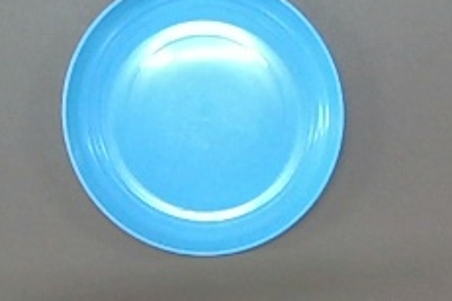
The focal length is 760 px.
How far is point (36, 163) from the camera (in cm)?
55.5
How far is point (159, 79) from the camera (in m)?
0.541
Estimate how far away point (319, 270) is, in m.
0.582
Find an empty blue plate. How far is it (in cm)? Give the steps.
Position in the image: (206, 112)
Opposite edges: (61, 114), (345, 114)
Apparent size = 345 − 61 = 284 px
Physical size ≈ 19.9 cm
Depth = focal length × physical size ÷ apparent size = 760 × 19.9 ÷ 284 = 53.3 cm
